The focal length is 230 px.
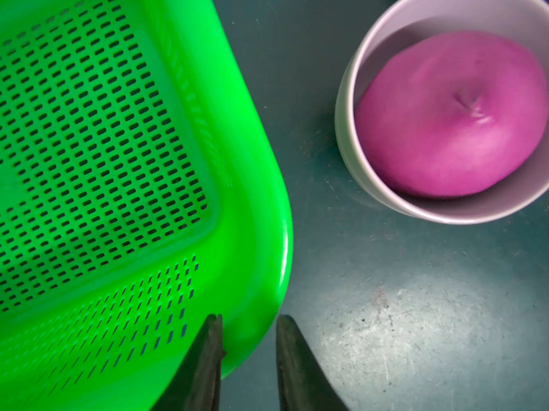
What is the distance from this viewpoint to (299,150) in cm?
18.1

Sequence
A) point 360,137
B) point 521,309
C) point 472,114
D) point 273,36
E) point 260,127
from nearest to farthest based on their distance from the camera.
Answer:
1. point 260,127
2. point 472,114
3. point 360,137
4. point 273,36
5. point 521,309

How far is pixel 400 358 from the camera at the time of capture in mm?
193

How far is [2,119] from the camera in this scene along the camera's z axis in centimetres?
14.0

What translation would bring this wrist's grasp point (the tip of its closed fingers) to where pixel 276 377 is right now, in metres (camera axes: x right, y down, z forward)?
(0.010, 0.081, 0.093)

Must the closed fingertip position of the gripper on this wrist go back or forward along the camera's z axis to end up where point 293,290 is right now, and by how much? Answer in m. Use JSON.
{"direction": "forward", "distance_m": 0.090}

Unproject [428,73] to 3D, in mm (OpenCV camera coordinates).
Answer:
(73, -59, 117)

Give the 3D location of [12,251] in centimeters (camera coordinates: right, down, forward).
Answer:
(-19.5, 3.2, 15.2)

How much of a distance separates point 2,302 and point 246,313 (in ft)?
0.699

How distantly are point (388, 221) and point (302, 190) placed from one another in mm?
69

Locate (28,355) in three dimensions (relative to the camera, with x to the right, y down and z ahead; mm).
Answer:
(-155, 88, 131)

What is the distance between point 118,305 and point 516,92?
231 mm

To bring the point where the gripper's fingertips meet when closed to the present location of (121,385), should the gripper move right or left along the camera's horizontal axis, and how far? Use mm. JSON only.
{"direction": "left", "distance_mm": 56}

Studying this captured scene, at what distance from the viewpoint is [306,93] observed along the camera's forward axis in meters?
0.179

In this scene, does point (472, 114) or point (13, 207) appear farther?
point (13, 207)

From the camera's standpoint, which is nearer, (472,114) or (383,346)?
(472,114)

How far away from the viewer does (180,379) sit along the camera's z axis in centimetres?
6.4

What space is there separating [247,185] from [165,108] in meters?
0.109

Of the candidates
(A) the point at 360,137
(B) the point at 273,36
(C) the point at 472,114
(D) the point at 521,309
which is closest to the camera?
(C) the point at 472,114

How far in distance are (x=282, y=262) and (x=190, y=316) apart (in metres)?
0.058

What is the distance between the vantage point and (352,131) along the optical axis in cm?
11.9

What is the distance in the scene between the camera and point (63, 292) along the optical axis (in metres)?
0.159

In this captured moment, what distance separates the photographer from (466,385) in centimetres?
19.8

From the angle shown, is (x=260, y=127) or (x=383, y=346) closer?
(x=260, y=127)

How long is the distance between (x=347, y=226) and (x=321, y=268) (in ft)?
0.122

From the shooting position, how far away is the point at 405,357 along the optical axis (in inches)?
7.62

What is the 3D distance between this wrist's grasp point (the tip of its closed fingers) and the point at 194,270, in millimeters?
56
